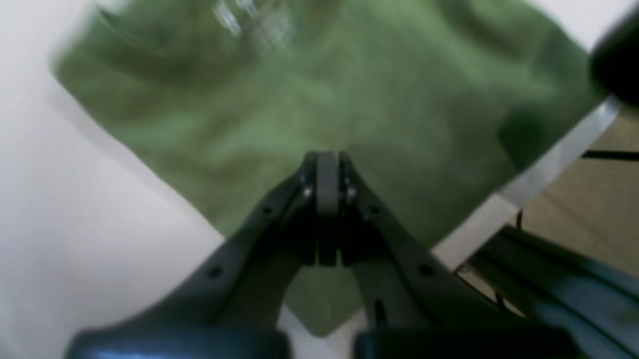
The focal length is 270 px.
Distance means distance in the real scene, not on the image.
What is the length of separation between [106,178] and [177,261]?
0.067 metres

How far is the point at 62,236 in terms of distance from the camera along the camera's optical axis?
0.173m

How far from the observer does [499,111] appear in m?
0.151

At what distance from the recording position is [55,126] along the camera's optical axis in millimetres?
164

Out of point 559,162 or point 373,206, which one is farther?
point 559,162

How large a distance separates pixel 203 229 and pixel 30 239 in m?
0.119

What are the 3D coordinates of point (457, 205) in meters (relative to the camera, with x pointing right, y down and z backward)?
(0.077, 0.013, -0.157)

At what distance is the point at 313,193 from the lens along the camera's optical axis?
0.317ft

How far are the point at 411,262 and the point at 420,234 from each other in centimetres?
10.2

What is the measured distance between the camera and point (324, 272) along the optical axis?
16.8 centimetres

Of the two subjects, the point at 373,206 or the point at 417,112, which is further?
the point at 417,112

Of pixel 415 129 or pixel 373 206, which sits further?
pixel 415 129

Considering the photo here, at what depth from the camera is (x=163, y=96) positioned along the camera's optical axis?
0.526 ft

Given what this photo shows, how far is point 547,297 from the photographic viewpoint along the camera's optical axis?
21.3 centimetres

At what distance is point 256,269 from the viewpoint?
0.069m

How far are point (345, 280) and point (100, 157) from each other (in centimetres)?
16.9

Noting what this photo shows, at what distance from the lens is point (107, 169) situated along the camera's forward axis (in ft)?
0.544

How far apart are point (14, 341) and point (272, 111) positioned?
0.806 feet

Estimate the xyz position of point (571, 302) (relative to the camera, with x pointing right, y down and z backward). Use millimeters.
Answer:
(184, 90, -199)

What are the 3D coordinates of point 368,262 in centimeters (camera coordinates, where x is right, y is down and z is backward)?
(1.3, 2.4, -8.3)

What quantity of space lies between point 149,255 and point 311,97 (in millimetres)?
142
